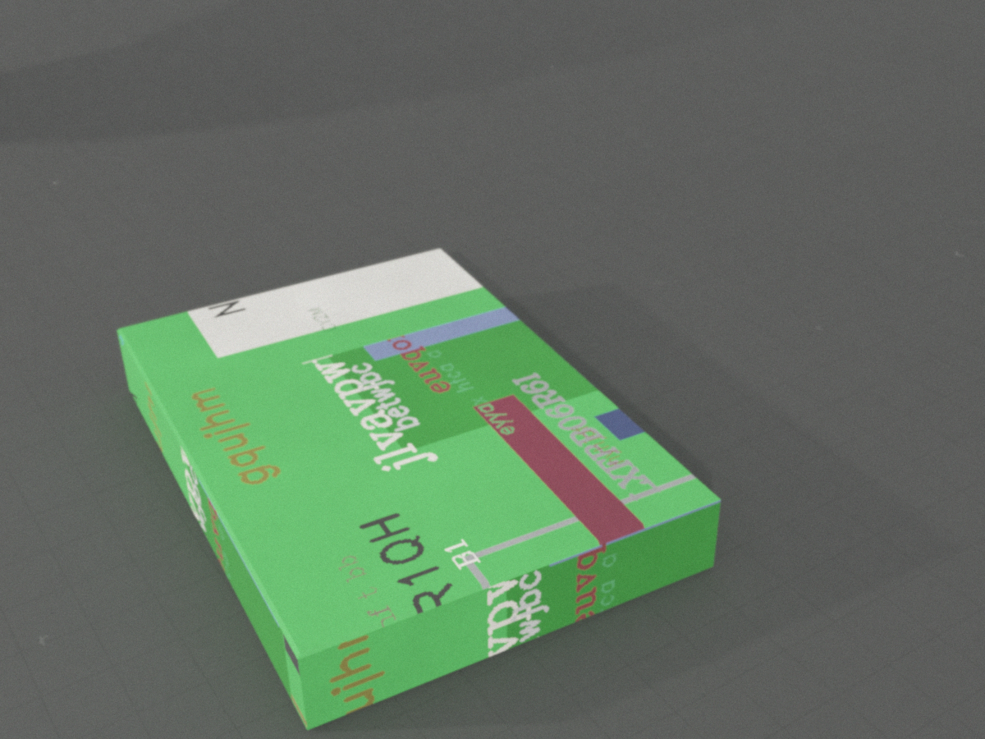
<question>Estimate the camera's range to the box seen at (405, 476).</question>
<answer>27.2 cm</answer>
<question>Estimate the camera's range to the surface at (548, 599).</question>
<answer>25.3 cm</answer>
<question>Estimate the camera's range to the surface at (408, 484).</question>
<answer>27.0 cm</answer>
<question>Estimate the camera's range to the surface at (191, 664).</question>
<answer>25.3 cm</answer>
